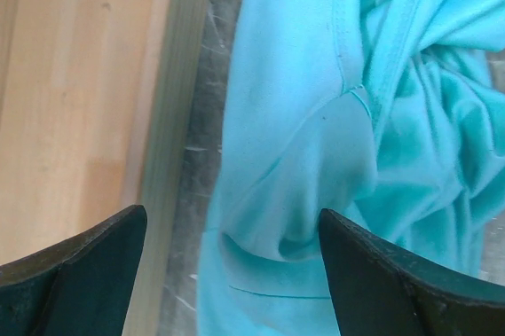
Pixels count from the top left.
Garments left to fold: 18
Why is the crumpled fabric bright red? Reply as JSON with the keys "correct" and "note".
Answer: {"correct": false, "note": "The crumpled fabric is light blue or turquoise, not bright red."}
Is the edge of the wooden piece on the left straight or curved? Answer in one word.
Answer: Straight
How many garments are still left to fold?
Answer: 18 garments
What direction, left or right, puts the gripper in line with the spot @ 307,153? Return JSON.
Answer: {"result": "right"}
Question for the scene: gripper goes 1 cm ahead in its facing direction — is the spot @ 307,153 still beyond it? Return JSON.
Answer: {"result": true}
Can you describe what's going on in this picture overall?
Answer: A close-up view looks down on a crumpled piece of blue cloth with visible seams, lying on a grey surface. A light wooden piece runs along the left side, and two dark gripper fingers reach in from the bottom of the view.
